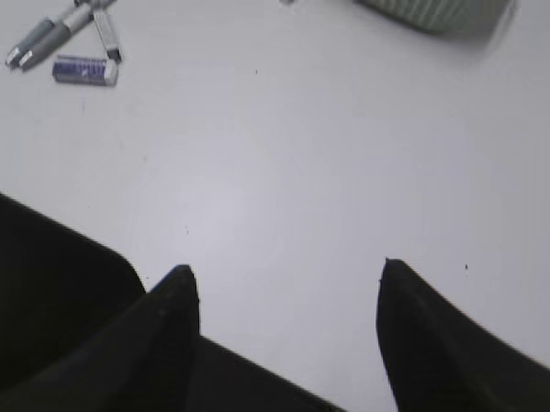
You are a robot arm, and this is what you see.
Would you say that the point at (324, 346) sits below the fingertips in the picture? Yes
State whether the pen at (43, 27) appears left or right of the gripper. Left
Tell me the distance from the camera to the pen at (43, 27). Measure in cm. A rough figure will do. Around 40 centimeters
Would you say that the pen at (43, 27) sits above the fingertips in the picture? Yes
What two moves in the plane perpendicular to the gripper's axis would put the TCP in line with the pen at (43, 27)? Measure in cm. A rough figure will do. 21 centimeters left / 5 centimeters up
